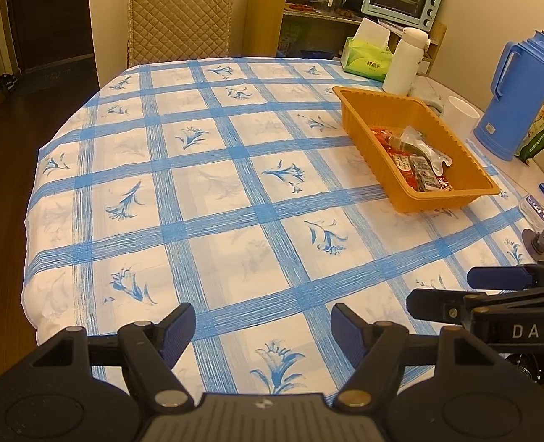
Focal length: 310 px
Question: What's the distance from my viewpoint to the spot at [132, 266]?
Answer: About 310mm.

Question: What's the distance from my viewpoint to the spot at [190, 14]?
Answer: About 1040mm.

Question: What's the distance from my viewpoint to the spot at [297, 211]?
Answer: About 396mm.

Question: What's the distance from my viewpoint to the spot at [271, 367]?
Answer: About 268mm.

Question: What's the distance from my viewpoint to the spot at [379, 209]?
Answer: About 422mm.

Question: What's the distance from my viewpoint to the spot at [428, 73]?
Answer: About 1416mm.

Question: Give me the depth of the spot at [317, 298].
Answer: 321mm.

